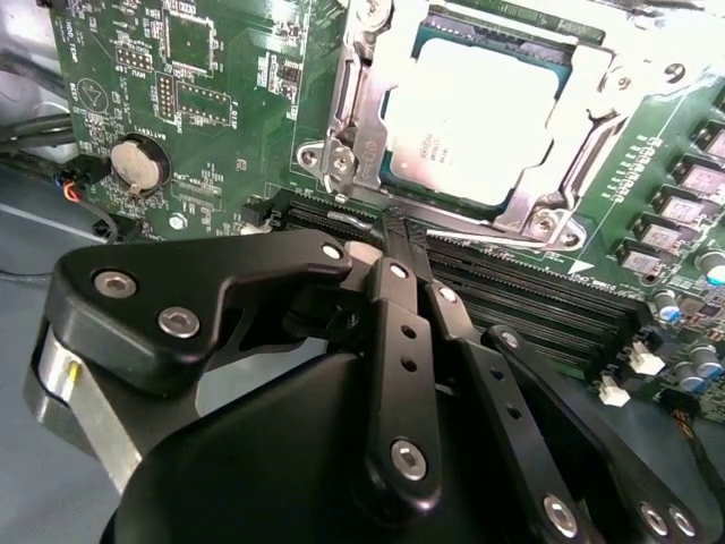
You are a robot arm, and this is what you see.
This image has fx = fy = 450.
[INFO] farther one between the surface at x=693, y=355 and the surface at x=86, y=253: the surface at x=693, y=355
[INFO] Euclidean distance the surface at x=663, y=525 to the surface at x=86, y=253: 11 cm
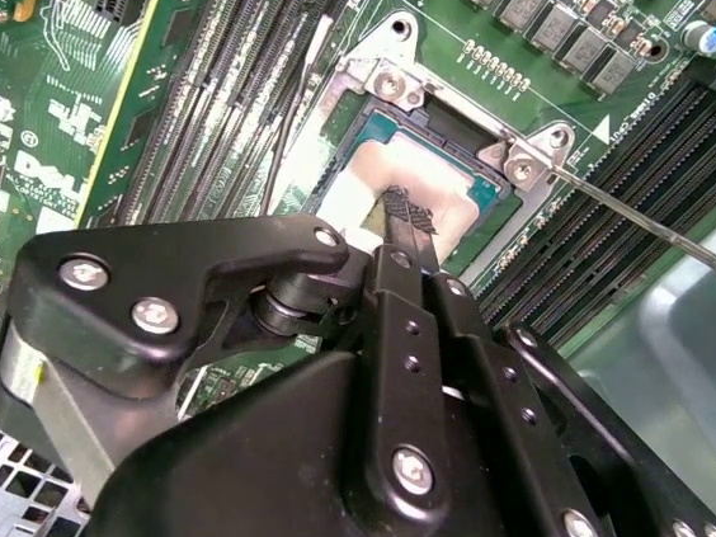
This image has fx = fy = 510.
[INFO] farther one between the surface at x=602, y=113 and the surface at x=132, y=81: the surface at x=602, y=113
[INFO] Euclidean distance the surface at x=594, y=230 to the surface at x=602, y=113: 4 cm
